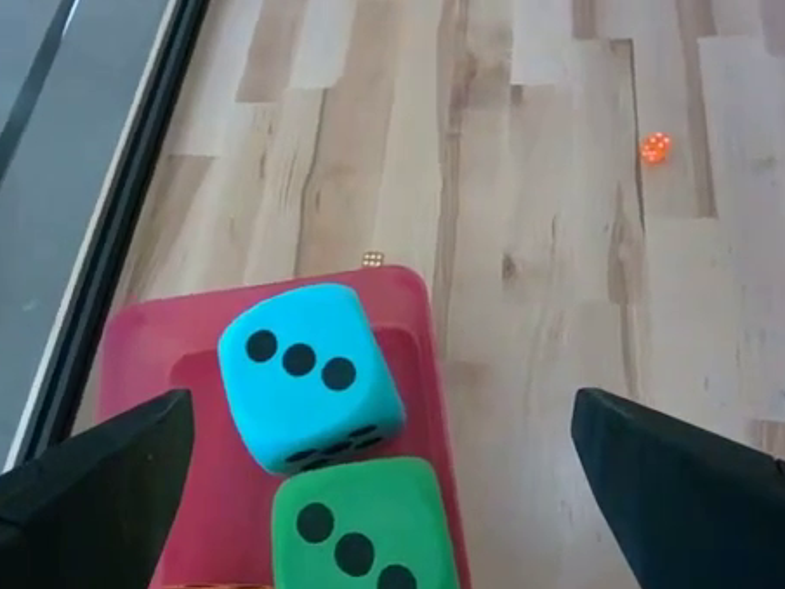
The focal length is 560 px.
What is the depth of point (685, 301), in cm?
33.8
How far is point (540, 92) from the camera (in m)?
0.417
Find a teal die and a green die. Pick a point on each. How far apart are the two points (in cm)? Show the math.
Teal die: pixel (308, 374), depth ≈ 27.5 cm
Green die: pixel (362, 537), depth ≈ 24.3 cm
Difference in the image plane ≈ 7.1 cm
Depth difference = 27.5 - 24.3 = 3.2 cm
Distance = sqrt(difference in the image plane^2 + depth difference^2) = sqrt(7.1^2 + 3.2^2) = 7.8 cm
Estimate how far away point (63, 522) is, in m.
0.065
